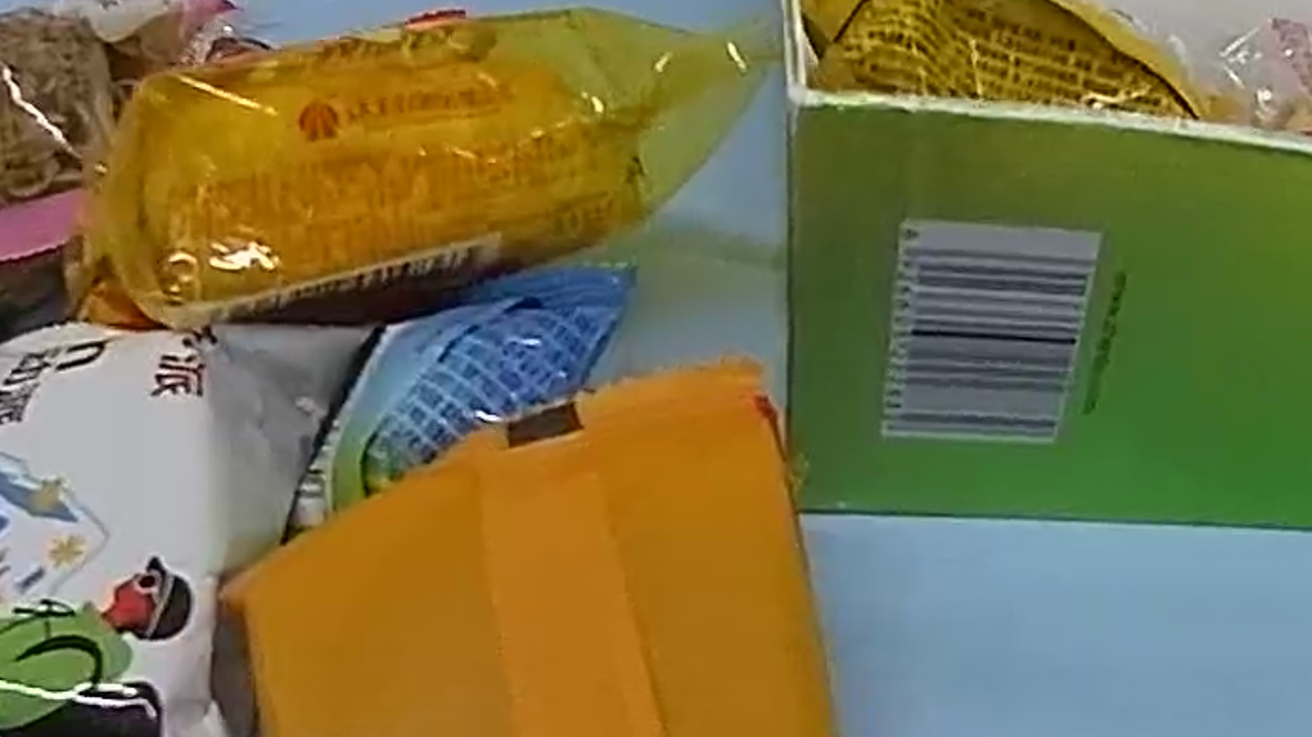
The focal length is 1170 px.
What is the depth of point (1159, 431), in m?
0.154
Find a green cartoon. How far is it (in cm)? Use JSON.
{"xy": [31, 664], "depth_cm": 13.6}
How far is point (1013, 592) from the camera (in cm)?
16.4
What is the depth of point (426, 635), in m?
0.117
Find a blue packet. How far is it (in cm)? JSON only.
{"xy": [478, 368], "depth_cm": 15.8}
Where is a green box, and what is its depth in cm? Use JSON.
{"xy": [1311, 330], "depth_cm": 13.6}
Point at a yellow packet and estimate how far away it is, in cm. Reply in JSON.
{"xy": [402, 169], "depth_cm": 15.8}
